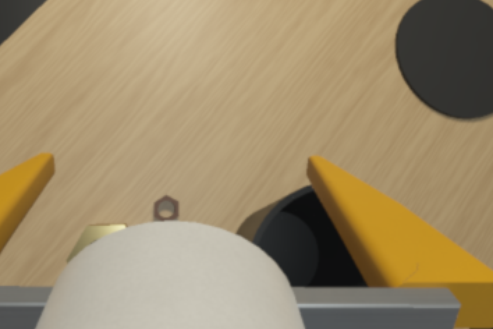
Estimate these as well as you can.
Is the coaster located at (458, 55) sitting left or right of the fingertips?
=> right
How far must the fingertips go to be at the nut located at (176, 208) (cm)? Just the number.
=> 10.2
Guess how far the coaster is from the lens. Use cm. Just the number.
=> 31.2
